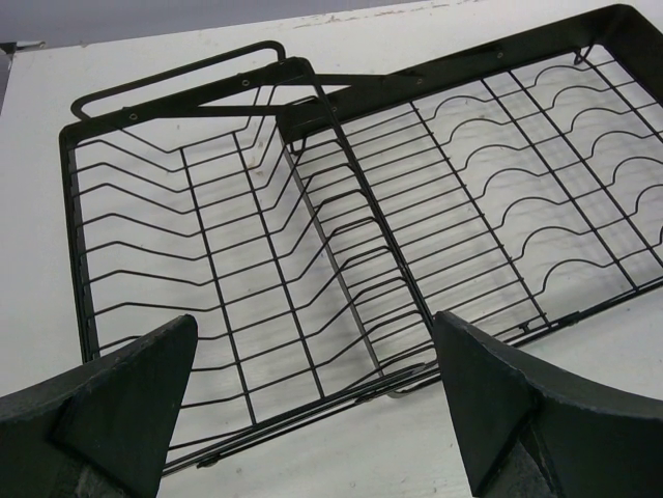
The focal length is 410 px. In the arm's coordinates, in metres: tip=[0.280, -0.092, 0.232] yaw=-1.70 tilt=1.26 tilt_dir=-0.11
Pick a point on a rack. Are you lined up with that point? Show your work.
Rack: pixel (480, 184)
Spot straight below the gripper: (337, 384)
Error right in the picture ≈ 0.150 m
Error up in the picture ≈ 0.199 m
Picture right, in the arm's axes = (cos(yaw), sin(yaw)) = (cos(-1.70), sin(-1.70)) = (-0.129, -0.992)
Picture up, in the arm's axes = (-sin(yaw), cos(yaw)) = (0.992, -0.129)
Move = error right × picture right + error up × picture up = 0.150 × (-0.129, -0.992) + 0.199 × (0.992, -0.129) = (0.178, -0.174) m
New position = tip + move = (0.280, -0.092) + (0.178, -0.174) = (0.458, -0.266) m
Length of the move = √(0.178² + (-0.174)²) = 0.249 m
Lined up (within 0.02 m)? 0.249 ≥ 0.02, so no
